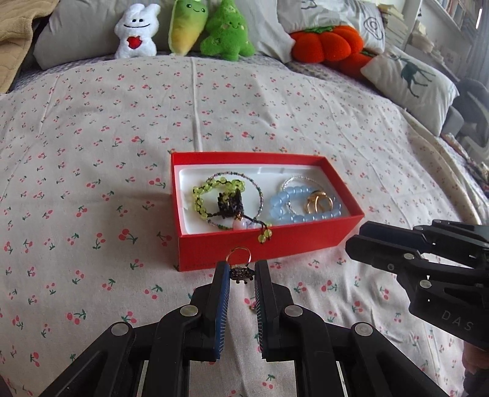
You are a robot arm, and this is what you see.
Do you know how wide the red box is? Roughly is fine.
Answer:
11 cm
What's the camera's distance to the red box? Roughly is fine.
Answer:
17 cm
